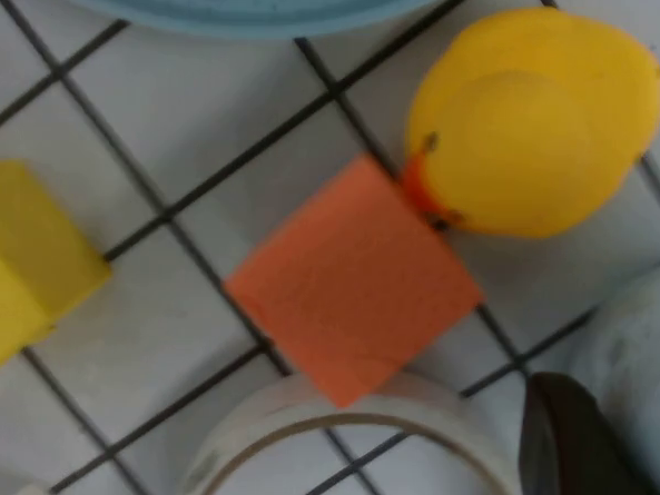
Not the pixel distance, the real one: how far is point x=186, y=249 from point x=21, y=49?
6.0 centimetres
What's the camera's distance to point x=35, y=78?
16.3 centimetres
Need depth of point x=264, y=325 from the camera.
13.3 centimetres
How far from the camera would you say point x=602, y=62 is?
13.3 centimetres
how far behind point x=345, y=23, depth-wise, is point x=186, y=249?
2.3 centimetres
